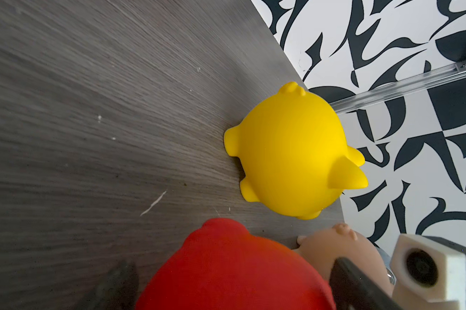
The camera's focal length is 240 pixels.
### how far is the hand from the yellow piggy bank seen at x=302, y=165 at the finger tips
11.7 centimetres

